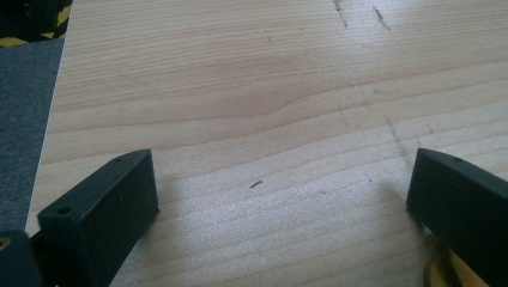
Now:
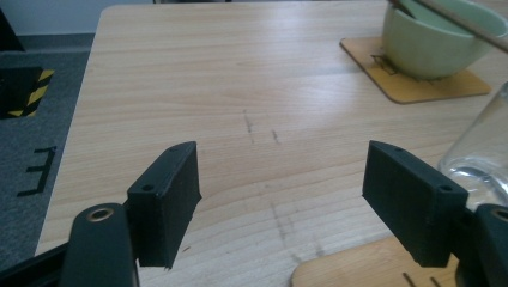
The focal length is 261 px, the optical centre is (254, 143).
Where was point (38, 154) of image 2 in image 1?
hidden
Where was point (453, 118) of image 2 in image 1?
out of view
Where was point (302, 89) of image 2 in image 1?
out of view
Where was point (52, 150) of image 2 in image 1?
hidden
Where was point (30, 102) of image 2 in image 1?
[59, 23]
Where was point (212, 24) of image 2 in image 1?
out of view
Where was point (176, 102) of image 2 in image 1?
out of view
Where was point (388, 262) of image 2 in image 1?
out of view
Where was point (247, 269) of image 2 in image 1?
[358, 220]
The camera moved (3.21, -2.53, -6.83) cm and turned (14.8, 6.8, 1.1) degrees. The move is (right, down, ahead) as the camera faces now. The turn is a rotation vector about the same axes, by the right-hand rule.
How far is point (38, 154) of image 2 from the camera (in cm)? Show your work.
Same point in image 1: hidden, so can't triangulate
Estimated depth ≈ 94.8 cm
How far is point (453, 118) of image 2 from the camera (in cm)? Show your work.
Same point in image 1: out of view, so can't triangulate
Estimated depth ≈ 26.7 cm
